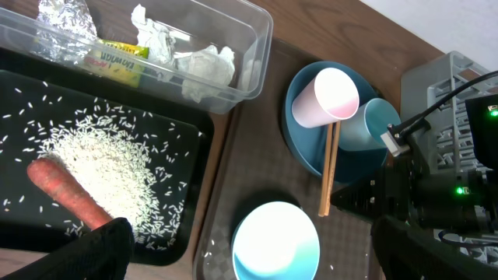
Q1. If the camera rolled a half turn around its lens axis, which side of the image would the pink cup be on, right or left?
A1. left

Q2. Swinging the camera right or left would put the pink cup farther from the centre of view. Which is it?
A2. left

Q3. To measure how far the carrot is from the gripper, holding the tape's zero end at the gripper, which way would the tape run as seen from the camera, right or left?
A3. left

Q4. Pulling the carrot to centre it in the picture: is the leading edge its left or right side?
A4. right

Q5. If x were measured rightward from the left edge, which of the black tray seen at x=25, y=70 and the image centre would have the higher x, the object or the centre?
A5. the centre

